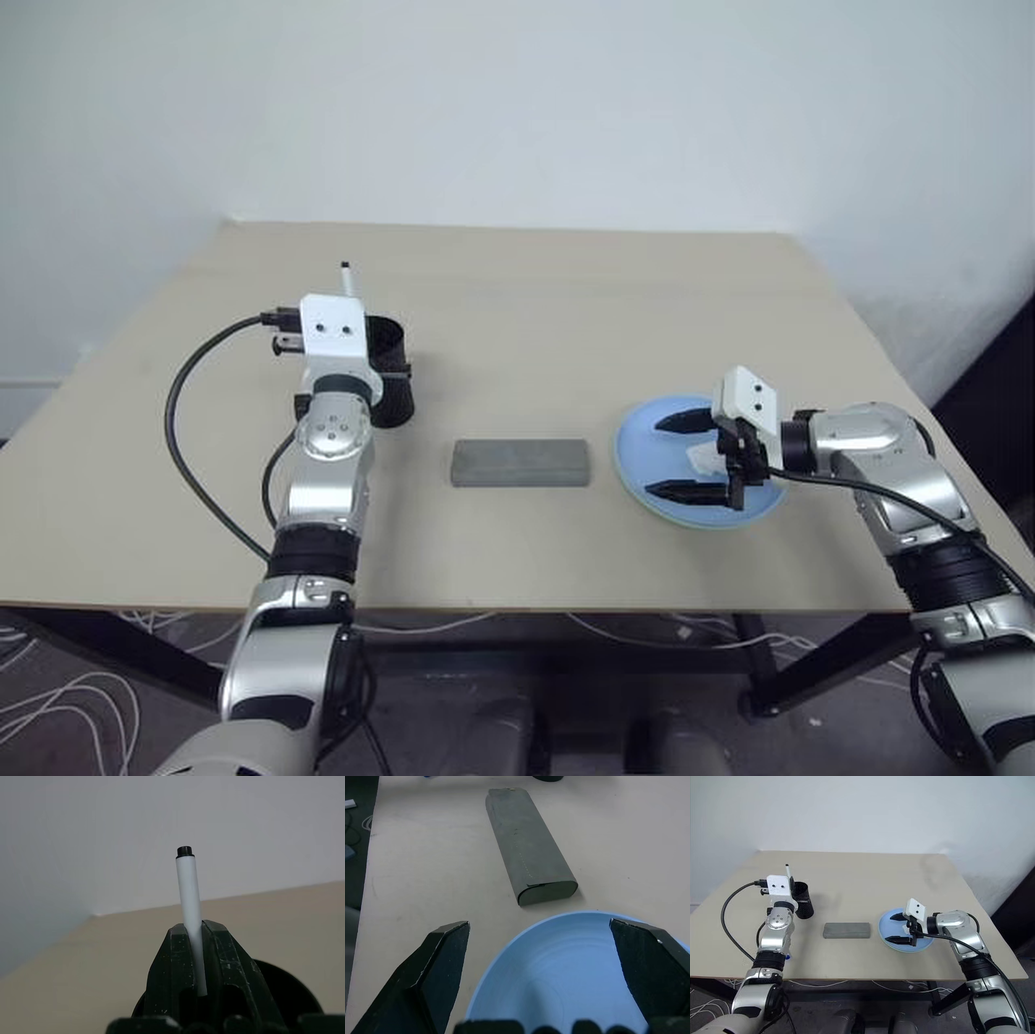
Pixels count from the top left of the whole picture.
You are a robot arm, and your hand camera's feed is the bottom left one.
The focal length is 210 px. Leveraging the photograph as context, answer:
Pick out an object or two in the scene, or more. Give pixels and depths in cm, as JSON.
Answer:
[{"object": "marker", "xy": [188, 899], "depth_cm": 9.2}]

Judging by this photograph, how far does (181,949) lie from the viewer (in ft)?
0.231

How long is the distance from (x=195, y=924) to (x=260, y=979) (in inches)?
1.44

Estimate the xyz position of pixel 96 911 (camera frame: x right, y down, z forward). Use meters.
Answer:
(-0.261, 0.019, 0.729)

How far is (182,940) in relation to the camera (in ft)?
0.244

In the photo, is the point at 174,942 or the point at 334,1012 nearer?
the point at 174,942

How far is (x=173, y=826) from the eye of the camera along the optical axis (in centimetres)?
54.0

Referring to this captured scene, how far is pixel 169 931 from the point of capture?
82 mm

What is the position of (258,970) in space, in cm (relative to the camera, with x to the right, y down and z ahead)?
(2.6, 1.9, 6.4)

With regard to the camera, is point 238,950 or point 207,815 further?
point 207,815

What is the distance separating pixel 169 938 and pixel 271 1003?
3.7 centimetres

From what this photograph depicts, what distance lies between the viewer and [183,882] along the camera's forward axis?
3.69 inches

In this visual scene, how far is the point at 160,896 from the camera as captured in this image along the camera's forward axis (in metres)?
0.626

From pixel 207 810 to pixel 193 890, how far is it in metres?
0.481

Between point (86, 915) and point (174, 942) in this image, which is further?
point (86, 915)

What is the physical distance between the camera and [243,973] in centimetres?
6.2

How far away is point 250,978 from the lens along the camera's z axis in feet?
0.198
